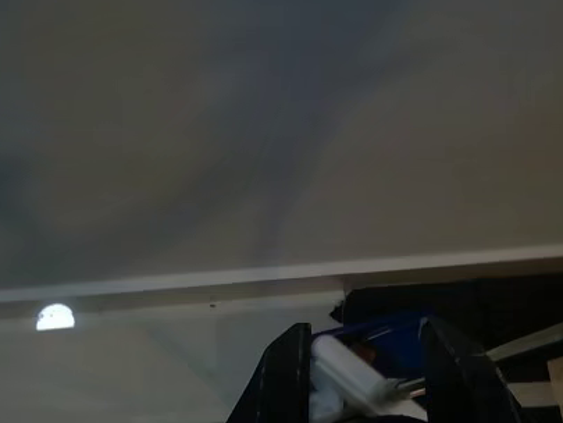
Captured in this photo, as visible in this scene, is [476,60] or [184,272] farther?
[184,272]

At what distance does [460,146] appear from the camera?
1.345ft

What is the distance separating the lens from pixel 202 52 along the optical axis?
30.5 centimetres

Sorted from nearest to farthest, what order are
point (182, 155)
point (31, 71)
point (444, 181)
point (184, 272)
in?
point (31, 71)
point (182, 155)
point (444, 181)
point (184, 272)

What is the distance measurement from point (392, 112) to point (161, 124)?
14.7 cm

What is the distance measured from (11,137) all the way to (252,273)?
0.32 metres

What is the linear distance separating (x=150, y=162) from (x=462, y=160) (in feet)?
0.76

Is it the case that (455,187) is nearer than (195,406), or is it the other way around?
(455,187)

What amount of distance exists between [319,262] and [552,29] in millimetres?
372

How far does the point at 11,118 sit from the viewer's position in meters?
0.34

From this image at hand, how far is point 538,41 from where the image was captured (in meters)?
0.31

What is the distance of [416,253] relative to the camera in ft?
2.04

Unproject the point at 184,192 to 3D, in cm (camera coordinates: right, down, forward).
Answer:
(-7.5, -1.4, 44.7)

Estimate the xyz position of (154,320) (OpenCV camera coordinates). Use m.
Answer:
(-0.157, 0.137, 0.705)

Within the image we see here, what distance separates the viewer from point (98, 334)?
2.295ft

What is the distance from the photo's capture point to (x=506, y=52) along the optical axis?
0.32m

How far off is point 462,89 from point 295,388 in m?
0.30

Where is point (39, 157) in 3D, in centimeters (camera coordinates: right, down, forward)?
(-15.9, -3.4, 38.7)

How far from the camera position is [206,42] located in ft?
0.98

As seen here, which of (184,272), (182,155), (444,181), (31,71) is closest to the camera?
(31,71)

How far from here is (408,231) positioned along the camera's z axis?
0.56 metres

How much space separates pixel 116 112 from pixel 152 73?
0.04 m

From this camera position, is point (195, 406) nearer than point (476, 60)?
No
